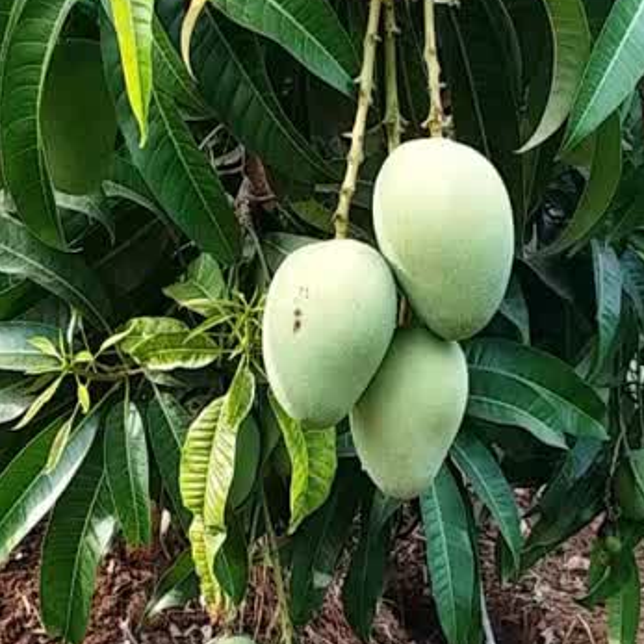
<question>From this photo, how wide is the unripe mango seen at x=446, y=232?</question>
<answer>7.7 cm</answer>
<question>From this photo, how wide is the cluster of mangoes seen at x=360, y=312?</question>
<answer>11.7 cm</answer>
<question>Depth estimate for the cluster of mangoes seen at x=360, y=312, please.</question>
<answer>92.1 cm</answer>
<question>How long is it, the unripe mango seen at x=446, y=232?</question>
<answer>11.5 cm</answer>
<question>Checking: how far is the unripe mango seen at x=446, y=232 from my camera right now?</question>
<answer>92.4 cm</answer>
